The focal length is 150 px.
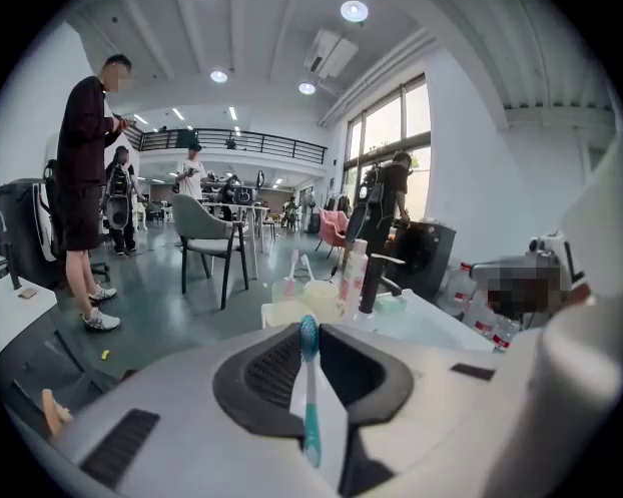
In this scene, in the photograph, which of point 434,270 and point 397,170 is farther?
point 434,270

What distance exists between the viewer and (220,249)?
985 millimetres

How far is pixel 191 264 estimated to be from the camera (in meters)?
1.64

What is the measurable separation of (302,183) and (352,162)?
2597mm

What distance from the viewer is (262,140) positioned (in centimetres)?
498.7

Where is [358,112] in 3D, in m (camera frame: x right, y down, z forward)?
(1.614, -4.694, 4.067)

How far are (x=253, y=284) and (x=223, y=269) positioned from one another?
0.54 metres

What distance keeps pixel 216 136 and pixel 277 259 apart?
19.047 ft

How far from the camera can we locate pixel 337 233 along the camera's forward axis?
2.63m

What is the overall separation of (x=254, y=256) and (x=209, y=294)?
1.859ft

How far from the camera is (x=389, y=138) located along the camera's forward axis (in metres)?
3.17

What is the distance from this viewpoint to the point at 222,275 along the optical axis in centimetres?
151.8

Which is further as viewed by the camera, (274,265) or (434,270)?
(274,265)

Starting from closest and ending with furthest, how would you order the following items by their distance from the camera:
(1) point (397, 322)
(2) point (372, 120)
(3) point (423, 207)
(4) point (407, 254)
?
(1) point (397, 322), (4) point (407, 254), (3) point (423, 207), (2) point (372, 120)

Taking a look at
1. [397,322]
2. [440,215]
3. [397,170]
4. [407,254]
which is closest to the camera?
[397,322]

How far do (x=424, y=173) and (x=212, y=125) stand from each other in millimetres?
7144

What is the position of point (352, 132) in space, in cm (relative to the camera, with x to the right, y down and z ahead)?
(149.8, -427.2, 468.5)

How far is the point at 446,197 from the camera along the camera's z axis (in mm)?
1880

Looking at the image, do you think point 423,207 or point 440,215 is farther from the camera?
point 423,207

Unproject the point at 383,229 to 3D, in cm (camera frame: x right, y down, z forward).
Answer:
(72.9, -19.4, 145.8)

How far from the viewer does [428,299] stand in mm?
1544

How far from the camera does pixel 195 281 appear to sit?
1.28 m

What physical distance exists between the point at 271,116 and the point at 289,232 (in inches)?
188.78
